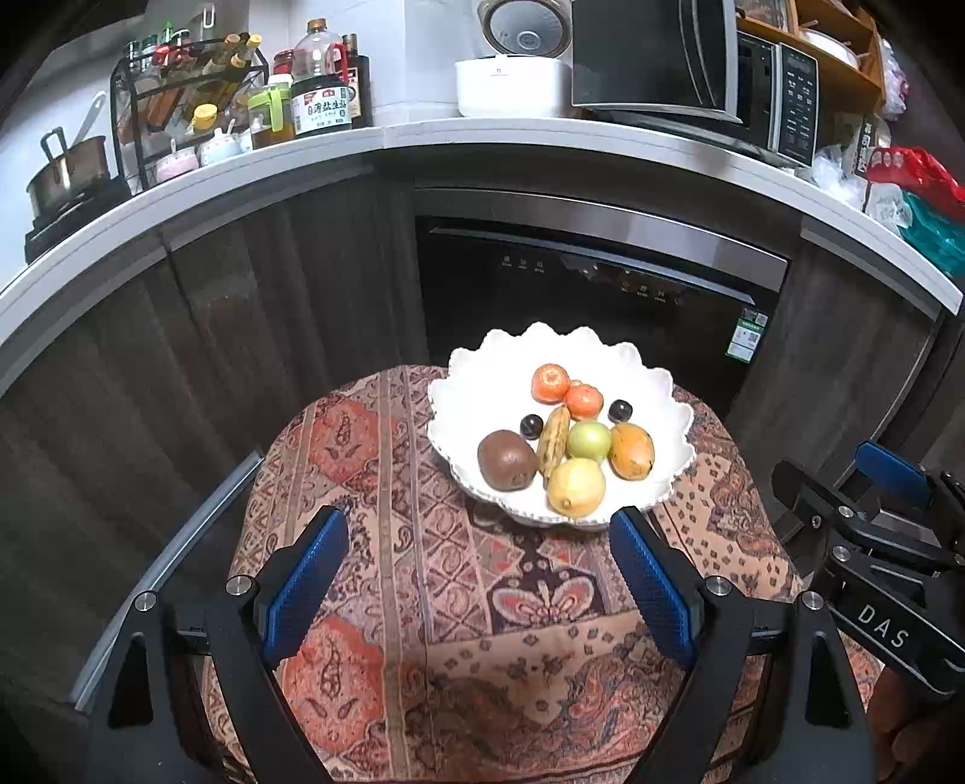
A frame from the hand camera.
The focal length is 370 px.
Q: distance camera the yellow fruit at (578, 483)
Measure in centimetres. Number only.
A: 31.1
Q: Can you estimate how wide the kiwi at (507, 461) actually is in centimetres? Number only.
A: 5.4
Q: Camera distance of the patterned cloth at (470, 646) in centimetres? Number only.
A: 26.2
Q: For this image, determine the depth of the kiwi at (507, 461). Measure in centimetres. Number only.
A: 34.5
